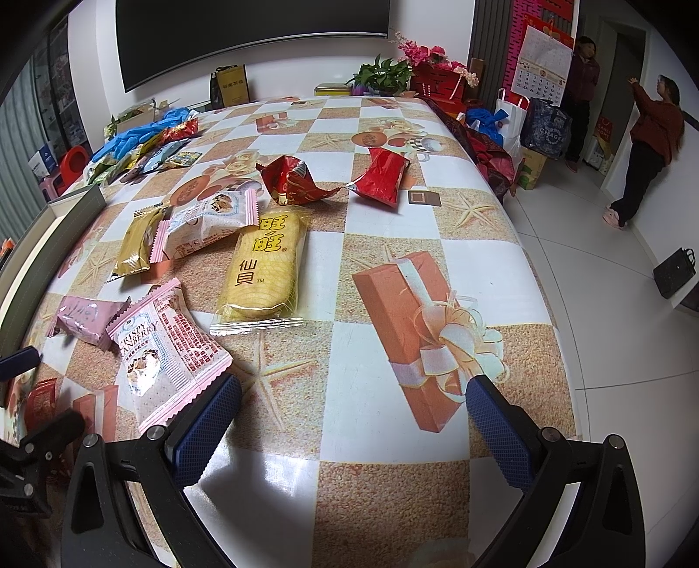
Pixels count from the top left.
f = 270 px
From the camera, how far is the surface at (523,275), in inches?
5.8
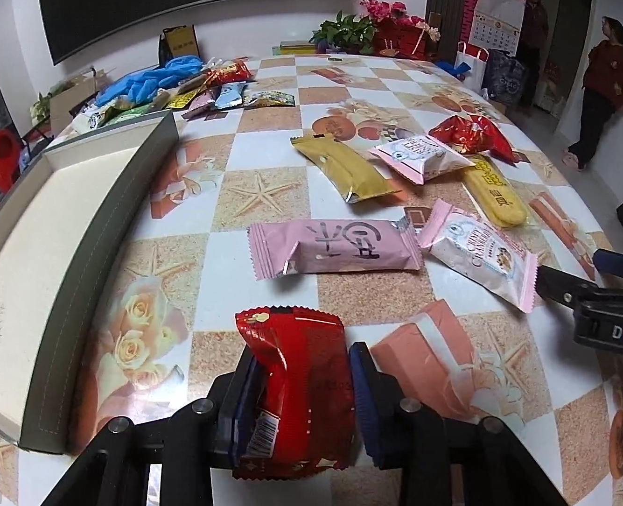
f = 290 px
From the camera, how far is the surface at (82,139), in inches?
9.0
